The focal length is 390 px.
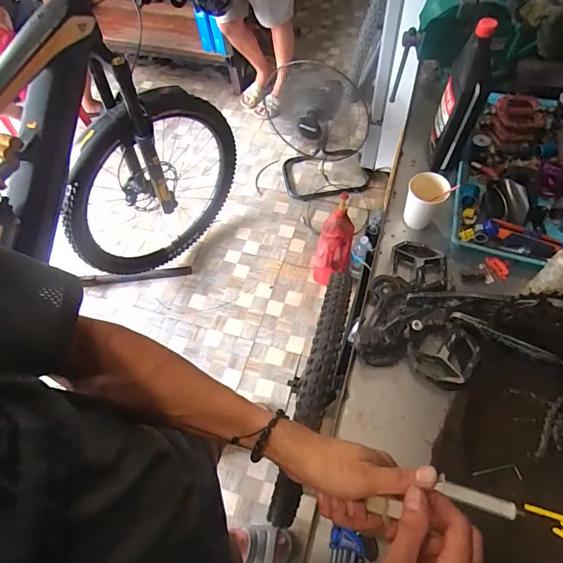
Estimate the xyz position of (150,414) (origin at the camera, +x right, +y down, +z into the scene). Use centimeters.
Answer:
(-13.7, 13.9, 40.5)

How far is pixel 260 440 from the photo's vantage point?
37.9 cm

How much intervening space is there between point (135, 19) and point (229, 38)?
64.8 centimetres

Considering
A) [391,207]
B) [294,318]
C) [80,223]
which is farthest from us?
[294,318]

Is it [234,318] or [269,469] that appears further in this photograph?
[234,318]

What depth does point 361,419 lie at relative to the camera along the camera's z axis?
59.4 cm

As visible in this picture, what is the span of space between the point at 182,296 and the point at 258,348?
17.38 inches

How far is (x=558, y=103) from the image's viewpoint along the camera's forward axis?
830 mm

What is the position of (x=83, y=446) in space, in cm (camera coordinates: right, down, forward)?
(-14.2, 11.8, 27.7)

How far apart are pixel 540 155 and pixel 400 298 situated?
47.1 centimetres

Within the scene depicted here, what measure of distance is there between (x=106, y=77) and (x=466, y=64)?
87.3 cm

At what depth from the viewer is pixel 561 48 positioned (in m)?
0.90

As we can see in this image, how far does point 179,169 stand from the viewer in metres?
1.99

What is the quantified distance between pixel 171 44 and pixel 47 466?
2.73 metres

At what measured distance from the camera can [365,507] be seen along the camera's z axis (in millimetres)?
372

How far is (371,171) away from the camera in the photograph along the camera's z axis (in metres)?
2.07

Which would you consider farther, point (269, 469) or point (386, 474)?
point (269, 469)

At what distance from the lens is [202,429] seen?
0.40 meters

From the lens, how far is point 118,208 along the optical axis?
1430 mm

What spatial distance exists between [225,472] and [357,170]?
159.3cm

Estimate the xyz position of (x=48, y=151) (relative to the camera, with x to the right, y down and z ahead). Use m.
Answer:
(-0.520, -0.288, 0.860)

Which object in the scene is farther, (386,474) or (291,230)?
(291,230)

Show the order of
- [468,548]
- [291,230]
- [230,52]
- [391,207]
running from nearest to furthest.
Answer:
[468,548] → [391,207] → [291,230] → [230,52]
